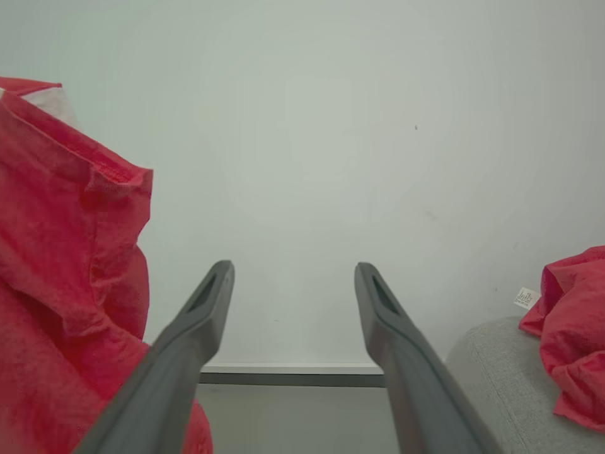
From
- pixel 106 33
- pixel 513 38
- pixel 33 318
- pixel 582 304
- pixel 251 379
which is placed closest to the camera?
pixel 33 318

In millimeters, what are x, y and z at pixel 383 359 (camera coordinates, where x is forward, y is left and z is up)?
(79, -21, -35)

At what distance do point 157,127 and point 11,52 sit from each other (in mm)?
379

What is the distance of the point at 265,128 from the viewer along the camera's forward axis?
61.9cm

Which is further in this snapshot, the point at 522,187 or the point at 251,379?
the point at 251,379

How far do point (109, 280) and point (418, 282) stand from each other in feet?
1.938

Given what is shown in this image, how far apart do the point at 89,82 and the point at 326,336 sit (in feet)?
2.522

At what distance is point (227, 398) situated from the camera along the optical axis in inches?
30.89

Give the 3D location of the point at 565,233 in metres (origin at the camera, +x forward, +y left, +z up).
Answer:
(0.576, -0.501, -0.012)

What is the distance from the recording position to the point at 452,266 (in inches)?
24.80

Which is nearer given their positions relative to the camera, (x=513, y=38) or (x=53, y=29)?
(x=513, y=38)

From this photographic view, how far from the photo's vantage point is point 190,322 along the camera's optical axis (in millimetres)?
80

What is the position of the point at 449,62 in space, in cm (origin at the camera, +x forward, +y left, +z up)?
(53.6, -24.8, 27.7)

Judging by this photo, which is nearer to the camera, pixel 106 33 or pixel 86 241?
pixel 86 241

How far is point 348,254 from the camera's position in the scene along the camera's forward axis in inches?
26.01

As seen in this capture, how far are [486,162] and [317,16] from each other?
0.395 m

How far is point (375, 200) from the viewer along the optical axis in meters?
0.621

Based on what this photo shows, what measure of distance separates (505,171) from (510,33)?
0.224 meters

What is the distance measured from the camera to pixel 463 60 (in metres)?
0.531

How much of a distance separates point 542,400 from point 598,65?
0.541m

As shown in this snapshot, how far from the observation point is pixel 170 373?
0.216 feet

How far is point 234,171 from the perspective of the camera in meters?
0.653

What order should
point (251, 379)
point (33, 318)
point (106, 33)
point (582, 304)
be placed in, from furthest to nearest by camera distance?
point (251, 379), point (106, 33), point (582, 304), point (33, 318)
